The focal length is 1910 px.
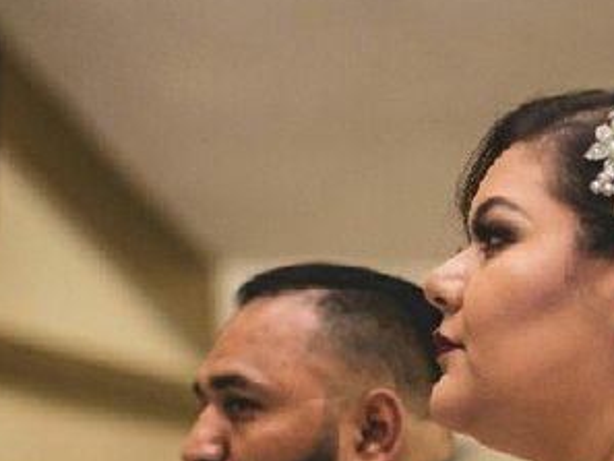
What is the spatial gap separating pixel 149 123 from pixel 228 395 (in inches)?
146

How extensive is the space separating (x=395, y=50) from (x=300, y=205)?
84cm

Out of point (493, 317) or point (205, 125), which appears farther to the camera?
point (205, 125)

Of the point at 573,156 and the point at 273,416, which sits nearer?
the point at 573,156

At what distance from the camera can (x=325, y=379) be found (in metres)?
2.40

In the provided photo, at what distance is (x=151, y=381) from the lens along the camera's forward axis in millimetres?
6957

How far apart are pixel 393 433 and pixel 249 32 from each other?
3.11 m

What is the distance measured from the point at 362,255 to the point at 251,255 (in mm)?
835

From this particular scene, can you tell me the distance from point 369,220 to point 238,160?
460 mm

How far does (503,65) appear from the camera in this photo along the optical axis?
17.1 feet

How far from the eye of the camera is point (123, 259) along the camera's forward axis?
6656 mm

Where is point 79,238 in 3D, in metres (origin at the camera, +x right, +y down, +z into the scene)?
(-0.76, 0.03, 6.42)

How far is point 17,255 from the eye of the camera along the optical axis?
6.02 metres

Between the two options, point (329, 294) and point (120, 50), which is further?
point (120, 50)

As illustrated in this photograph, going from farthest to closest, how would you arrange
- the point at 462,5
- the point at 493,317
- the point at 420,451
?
the point at 462,5 > the point at 420,451 > the point at 493,317

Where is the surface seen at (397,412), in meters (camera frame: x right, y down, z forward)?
(0.11, 0.23, 2.36)

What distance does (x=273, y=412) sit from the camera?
94.2 inches

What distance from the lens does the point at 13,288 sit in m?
5.97

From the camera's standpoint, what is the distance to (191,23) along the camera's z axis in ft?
17.4

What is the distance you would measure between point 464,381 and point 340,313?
0.95m

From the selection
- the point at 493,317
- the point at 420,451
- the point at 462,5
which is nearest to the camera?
the point at 493,317

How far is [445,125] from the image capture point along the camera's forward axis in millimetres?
5524

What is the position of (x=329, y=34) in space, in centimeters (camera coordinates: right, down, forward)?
(6, -54, 533)
